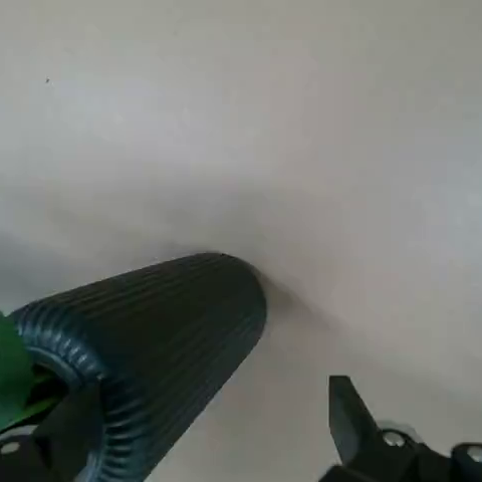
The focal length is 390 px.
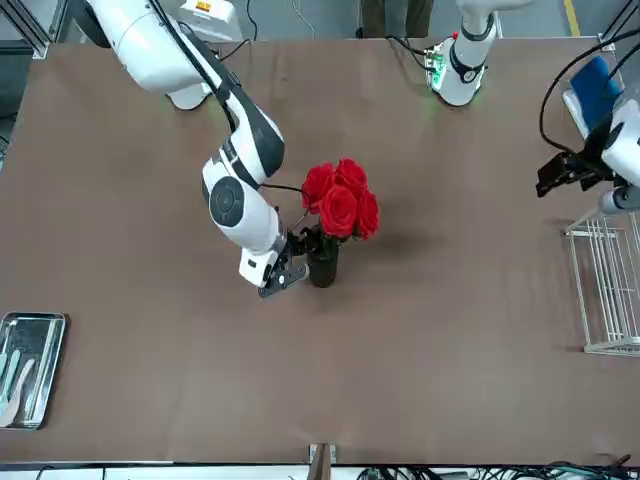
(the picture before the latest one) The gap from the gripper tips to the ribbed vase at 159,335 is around 3.8 centimetres.
